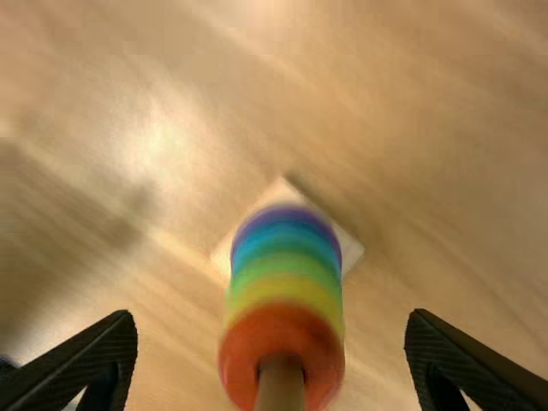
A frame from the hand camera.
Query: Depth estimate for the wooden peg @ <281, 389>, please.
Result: 9.2 cm.
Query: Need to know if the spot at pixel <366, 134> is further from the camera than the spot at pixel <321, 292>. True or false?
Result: True.
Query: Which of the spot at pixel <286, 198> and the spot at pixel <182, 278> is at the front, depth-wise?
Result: The spot at pixel <286, 198>.
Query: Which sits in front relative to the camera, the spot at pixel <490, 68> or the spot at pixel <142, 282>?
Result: The spot at pixel <490, 68>.
